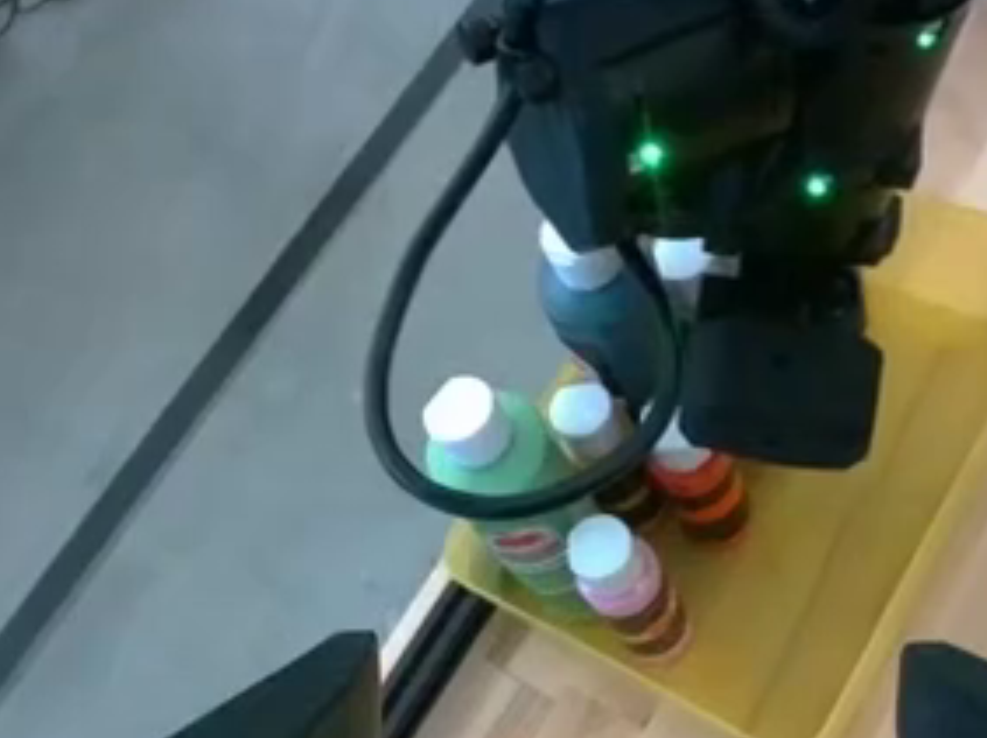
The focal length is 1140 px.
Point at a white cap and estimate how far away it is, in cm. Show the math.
Pixel: (463, 417)
Endpoints: (438, 390), (500, 452)
Apparent size = sqrt((500 - 438)^2 + (452 - 390)^2) = 88 px
Actual size: about 3.2 cm
Depth = focal length * actual size / apparent size = 1140 * 3.2 / 88 = 41.5 cm
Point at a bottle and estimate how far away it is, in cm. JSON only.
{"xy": [624, 585], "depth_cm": 44.6}
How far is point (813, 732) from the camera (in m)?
0.481
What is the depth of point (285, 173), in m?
2.033
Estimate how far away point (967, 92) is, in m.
0.602
